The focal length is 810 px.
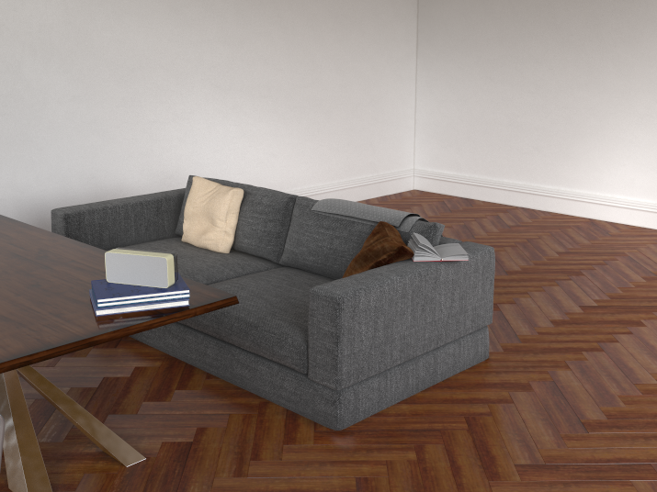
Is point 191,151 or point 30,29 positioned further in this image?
point 191,151

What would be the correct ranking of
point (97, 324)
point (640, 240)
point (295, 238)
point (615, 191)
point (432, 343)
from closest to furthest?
1. point (97, 324)
2. point (432, 343)
3. point (295, 238)
4. point (640, 240)
5. point (615, 191)

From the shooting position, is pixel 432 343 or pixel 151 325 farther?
pixel 432 343

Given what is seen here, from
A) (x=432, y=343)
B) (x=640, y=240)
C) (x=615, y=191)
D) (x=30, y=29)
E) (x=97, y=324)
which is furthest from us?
(x=615, y=191)

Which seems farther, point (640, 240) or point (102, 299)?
point (640, 240)

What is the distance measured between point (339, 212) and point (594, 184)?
4.09 metres

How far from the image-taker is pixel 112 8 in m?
6.39

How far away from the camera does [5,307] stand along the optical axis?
10.1ft

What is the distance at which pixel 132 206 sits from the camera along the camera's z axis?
5.57 metres

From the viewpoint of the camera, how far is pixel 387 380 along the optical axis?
392 centimetres

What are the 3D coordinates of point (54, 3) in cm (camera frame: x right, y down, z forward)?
(-204, -181, 605)

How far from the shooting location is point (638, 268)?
20.7 ft

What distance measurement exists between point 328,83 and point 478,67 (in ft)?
5.42

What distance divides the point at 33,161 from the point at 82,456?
3.29 meters

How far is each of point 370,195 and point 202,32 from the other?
282cm

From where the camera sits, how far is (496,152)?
28.4 ft

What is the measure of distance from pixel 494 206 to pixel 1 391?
19.7 ft

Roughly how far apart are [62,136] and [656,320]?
4481 millimetres

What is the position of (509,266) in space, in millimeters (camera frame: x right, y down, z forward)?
(1412, 161, 6351)

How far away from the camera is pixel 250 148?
766 centimetres

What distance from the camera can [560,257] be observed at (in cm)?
661

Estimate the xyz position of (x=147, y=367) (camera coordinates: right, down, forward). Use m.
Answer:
(-0.98, 0.66, 4.43)

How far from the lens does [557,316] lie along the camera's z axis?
5232 mm
